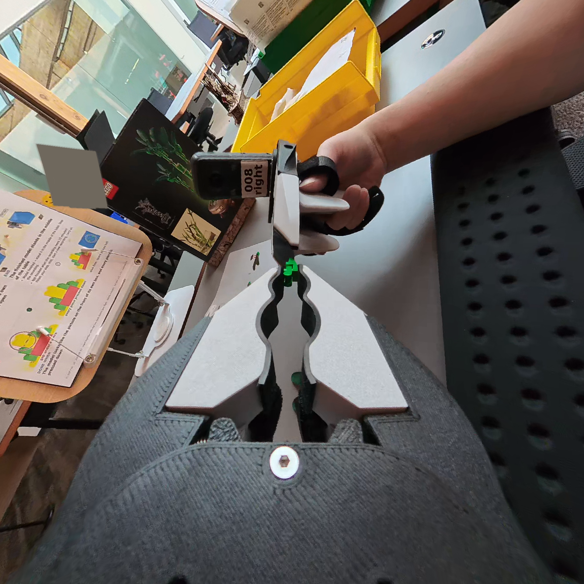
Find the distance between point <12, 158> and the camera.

303.8 cm

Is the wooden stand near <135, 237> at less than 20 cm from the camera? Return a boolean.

false

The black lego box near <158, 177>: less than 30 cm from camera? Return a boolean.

false

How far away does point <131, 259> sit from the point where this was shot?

49.1 cm

